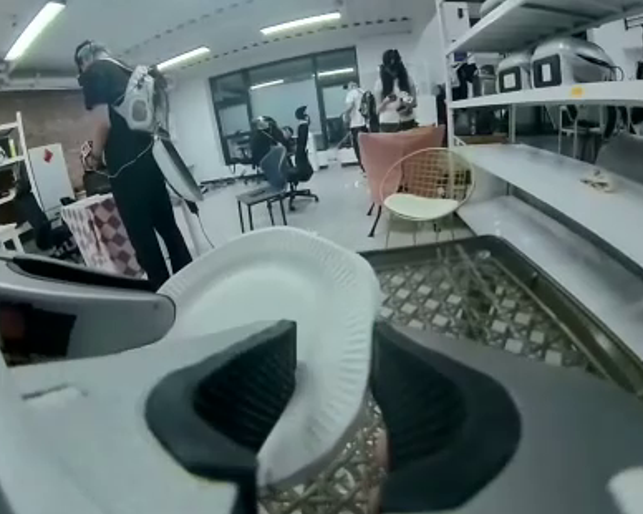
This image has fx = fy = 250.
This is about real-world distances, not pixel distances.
Question: How far would I have to move to get from the point at <319, 196> to the point at <405, 209> in a straight line? Roughly is fine.
Answer: 7 feet

Question: Quick one: depth of the point at <327, 15>? Roughly is fine.
Answer: 8 feet

Question: Which one is closer to the lens, the point at <309, 214> or the point at <463, 123>, in this image?
Answer: the point at <309, 214>

Question: Find the distance between the point at <319, 196> and the camera. Roughly is fine.
Answer: 11 feet

Question: How far into the scene is the point at <405, 209>, counting from the camera? Roughly is fine.
Answer: 4 feet

Question: Camera-to-point at <541, 216> range? Roughly is fine.
Answer: 5 feet

Question: Please report the distance between the lens and the point at <494, 43>. Roughly is fine.
Answer: 3 feet

